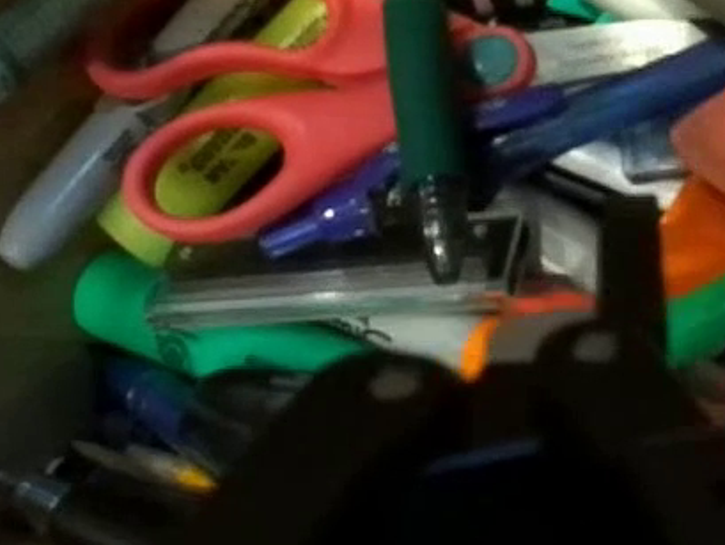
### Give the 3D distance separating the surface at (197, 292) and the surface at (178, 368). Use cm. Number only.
2.0

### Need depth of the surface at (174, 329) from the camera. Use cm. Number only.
24.8

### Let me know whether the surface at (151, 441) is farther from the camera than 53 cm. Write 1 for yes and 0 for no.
0

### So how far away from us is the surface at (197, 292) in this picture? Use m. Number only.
0.245

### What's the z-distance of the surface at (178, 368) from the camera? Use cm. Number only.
25.8

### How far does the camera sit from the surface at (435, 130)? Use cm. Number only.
21.4

